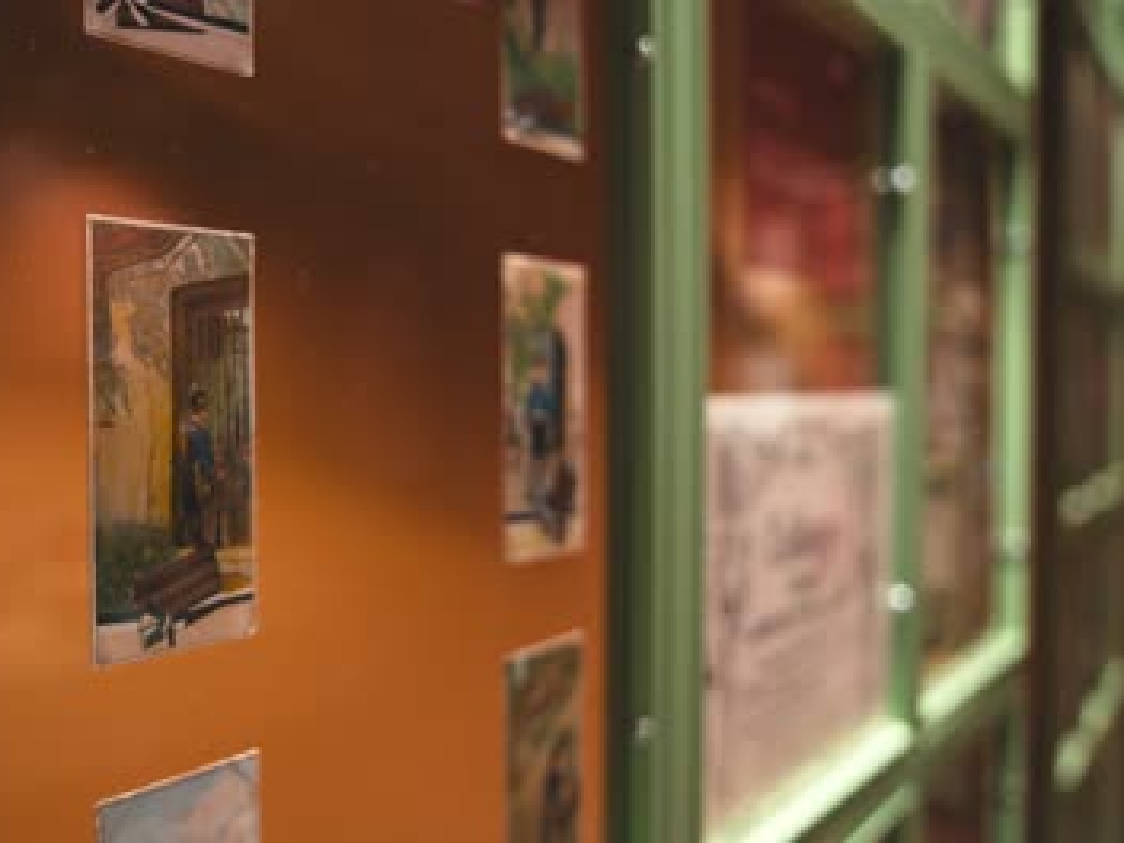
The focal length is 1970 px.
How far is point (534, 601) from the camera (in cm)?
78.6
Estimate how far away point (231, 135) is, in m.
0.637
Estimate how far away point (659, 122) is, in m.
0.816
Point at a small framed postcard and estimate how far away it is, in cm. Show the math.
Position in the image: (170, 439)
Endpoints: (170, 228), (170, 649)
Size in the image = 649 - 228 = 421 px
Real size ~ 13.3 cm
Depth = focal length * real size / size in the image = 1970 * 13.3 / 421 = 62.2 cm
